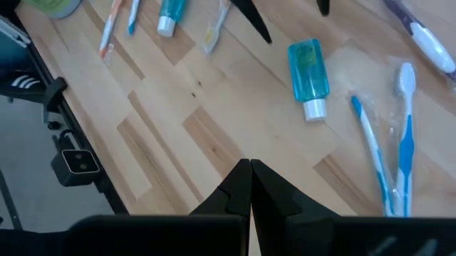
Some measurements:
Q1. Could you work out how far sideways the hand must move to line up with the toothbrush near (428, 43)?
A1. right 18.4 cm

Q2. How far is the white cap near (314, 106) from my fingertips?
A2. 16.5 cm

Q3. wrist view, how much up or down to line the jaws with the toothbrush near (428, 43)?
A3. up 5.6 cm

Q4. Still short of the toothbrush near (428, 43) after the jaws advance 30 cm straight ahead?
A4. no

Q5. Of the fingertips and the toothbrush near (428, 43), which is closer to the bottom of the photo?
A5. the fingertips

